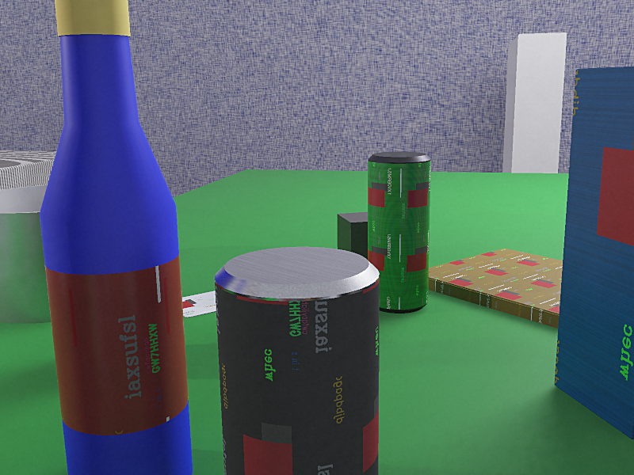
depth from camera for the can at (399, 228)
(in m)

0.552

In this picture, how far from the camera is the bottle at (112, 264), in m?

0.284

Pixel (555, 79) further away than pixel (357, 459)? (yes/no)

yes

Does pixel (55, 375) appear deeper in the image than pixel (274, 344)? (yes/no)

yes

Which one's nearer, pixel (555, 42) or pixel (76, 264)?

pixel (76, 264)

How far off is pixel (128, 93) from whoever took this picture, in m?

0.291

